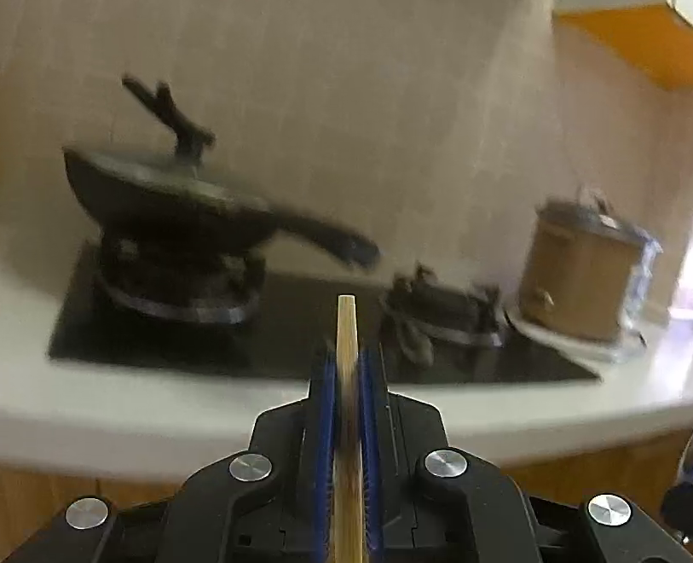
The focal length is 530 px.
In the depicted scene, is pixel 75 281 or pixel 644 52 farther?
pixel 644 52

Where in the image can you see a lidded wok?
[179, 189]

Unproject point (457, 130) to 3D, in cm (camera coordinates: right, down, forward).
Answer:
(23.8, -32.1, 107.2)

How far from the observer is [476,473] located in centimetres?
8.0

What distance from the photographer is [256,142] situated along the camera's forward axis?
922mm

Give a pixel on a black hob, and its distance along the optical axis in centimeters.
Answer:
(283, 335), 61.8 centimeters

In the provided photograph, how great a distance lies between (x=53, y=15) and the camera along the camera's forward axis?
27.94 inches

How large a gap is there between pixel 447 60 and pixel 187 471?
93.9cm

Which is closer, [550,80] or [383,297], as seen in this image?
[383,297]

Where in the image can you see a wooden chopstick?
(348, 488)

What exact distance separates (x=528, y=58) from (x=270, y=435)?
120.7 centimetres

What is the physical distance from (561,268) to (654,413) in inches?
14.30

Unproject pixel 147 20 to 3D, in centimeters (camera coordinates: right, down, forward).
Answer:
(-34.6, -44.3, 77.8)

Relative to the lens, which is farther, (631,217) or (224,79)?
(631,217)

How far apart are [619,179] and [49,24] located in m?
1.424

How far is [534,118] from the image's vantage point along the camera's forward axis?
1141 millimetres

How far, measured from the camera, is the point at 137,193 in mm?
512

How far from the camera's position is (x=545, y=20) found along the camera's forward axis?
1.070 metres

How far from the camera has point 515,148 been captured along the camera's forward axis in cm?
114.4

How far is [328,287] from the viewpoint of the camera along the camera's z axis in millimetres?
873
